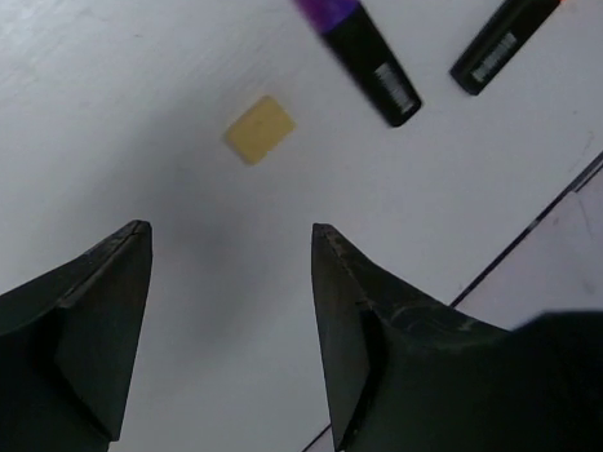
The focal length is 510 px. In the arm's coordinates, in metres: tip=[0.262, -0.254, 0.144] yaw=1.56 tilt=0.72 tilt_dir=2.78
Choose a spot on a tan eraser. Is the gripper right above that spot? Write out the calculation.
Tan eraser: at (260, 129)
Where the gripper would land: (168, 156)
Offset right in the picture ≈ 0.047 m
Offset up in the picture ≈ 0.014 m
Picture right, in the arm's axes = (cos(yaw), sin(yaw)) = (cos(1.56), sin(1.56)) = (0.011, 1.000)
Picture up, in the arm's axes = (-sin(yaw), cos(yaw)) = (-1.000, 0.011)
Move = offset right × picture right + offset up × picture up = 0.047 × (0.011, 1.000) + 0.014 × (-1.000, 0.011) = (-0.013, 0.047) m
Goal = tip + move = (0.262, -0.254) + (-0.013, 0.047) = (0.249, -0.207) m
Distance to move = √((-0.013)² + 0.047²) = 0.049 m
Lined up (within 0.02 m)? 0.049 ≥ 0.02, so no
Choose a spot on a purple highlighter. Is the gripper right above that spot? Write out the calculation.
Purple highlighter: at (354, 56)
Where the gripper would land: (168, 156)
Offset right in the picture ≈ 0.098 m
Offset up in the picture ≈ 0.052 m
Picture right, in the arm's axes = (cos(yaw), sin(yaw)) = (cos(1.56), sin(1.56)) = (0.011, 1.000)
Picture up, in the arm's axes = (-sin(yaw), cos(yaw)) = (-1.000, 0.011)
Move = offset right × picture right + offset up × picture up = 0.098 × (0.011, 1.000) + 0.052 × (-1.000, 0.011) = (-0.051, 0.099) m
Goal = tip + move = (0.262, -0.254) + (-0.051, 0.099) = (0.211, -0.155) m
Distance to move = √((-0.051)² + 0.099²) = 0.111 m
Lined up (within 0.02 m)? 0.111 ≥ 0.02, so no
